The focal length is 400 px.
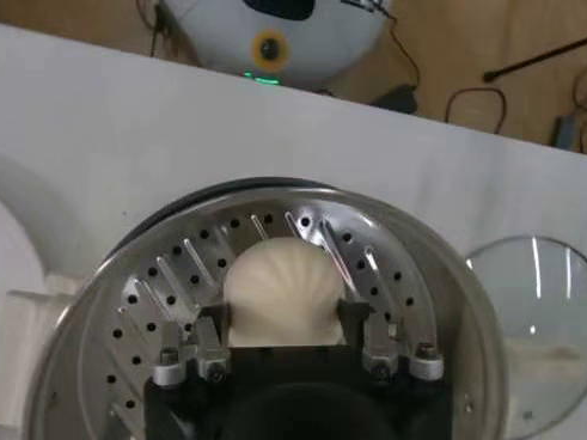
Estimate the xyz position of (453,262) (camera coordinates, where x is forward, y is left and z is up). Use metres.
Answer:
(0.244, -0.097, -0.026)

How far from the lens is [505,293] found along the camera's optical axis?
515 millimetres

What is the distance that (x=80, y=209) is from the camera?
1.296 feet

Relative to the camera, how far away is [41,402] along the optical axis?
0.21 metres

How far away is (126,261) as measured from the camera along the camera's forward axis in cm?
25.7

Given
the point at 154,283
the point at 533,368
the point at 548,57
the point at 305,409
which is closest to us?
the point at 305,409

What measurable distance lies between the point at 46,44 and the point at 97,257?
0.21m

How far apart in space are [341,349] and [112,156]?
1.083ft

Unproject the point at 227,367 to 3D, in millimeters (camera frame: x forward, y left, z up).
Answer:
(145, 25, -55)

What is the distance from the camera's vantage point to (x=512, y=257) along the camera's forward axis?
1.679 ft

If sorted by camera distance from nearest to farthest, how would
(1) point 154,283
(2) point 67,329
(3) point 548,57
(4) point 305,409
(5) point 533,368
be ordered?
(4) point 305,409 → (2) point 67,329 → (1) point 154,283 → (5) point 533,368 → (3) point 548,57

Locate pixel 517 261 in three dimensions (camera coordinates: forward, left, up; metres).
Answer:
(0.514, -0.285, -0.053)

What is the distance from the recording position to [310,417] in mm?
124

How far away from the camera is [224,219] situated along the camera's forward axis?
27.7 centimetres

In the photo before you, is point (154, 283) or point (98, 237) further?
point (98, 237)

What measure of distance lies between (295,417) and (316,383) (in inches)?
0.68

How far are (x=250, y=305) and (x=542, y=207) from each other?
0.45 meters

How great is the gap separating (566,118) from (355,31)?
0.92 metres

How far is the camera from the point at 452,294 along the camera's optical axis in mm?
290

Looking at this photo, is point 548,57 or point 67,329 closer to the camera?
point 67,329

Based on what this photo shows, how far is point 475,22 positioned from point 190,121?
1275mm

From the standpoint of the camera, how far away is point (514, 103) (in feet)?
4.56

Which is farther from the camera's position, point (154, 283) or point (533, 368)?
point (533, 368)
